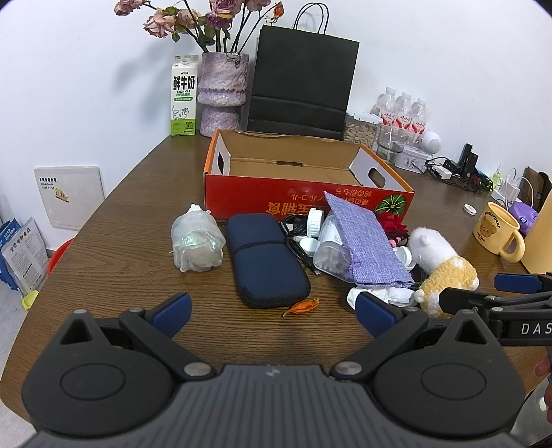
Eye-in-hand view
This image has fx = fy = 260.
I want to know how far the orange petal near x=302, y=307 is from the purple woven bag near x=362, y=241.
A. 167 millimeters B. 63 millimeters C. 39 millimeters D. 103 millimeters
D. 103 millimeters
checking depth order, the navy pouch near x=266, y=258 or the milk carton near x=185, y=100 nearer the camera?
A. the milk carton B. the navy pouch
B. the navy pouch
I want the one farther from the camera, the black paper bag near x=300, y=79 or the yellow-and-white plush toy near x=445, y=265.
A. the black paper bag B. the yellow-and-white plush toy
A. the black paper bag
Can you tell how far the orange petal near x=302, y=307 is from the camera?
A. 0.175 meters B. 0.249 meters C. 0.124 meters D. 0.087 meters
B. 0.249 meters
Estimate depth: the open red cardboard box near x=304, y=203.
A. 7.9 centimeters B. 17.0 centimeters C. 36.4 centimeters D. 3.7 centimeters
C. 36.4 centimeters
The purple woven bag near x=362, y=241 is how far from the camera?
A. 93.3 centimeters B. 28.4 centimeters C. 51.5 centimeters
B. 28.4 centimeters
